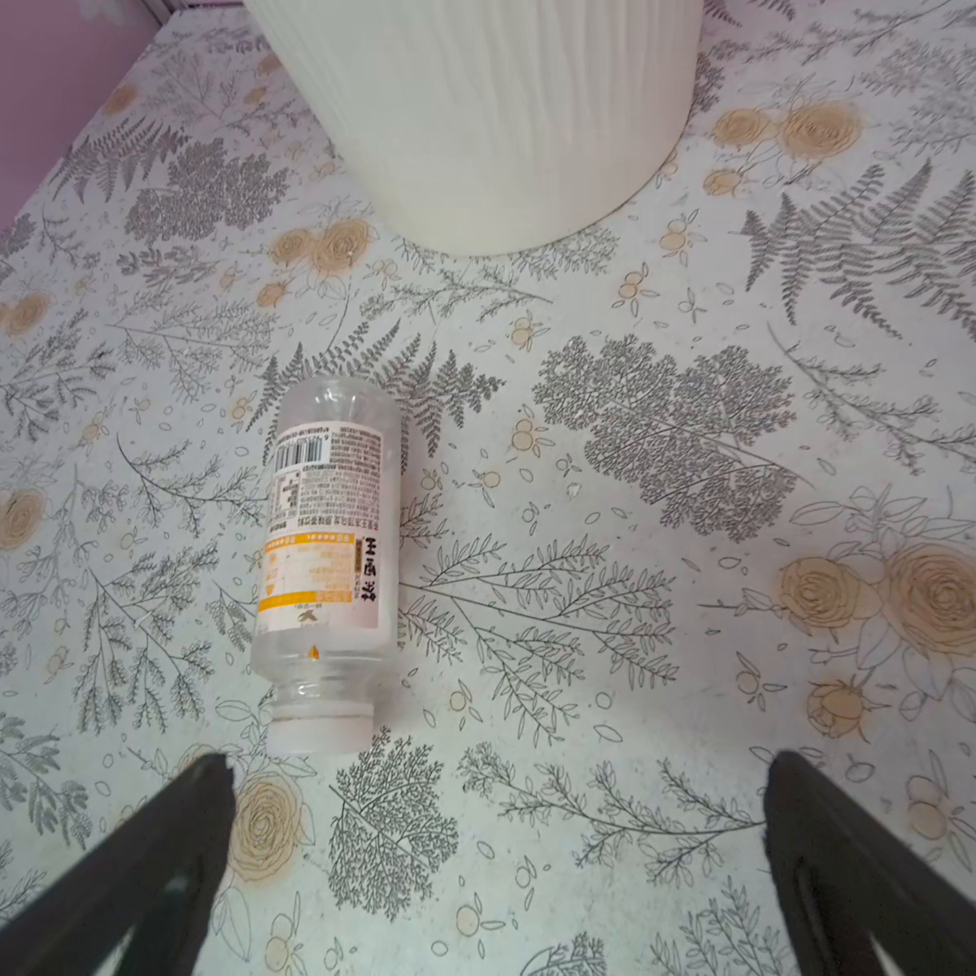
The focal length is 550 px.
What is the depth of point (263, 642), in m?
0.21
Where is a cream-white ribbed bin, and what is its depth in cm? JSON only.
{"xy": [500, 113], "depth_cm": 24.4}
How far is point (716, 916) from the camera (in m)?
0.19
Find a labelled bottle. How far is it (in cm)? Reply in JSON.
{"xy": [332, 530], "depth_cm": 22.1}
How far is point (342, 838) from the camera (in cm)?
22.8
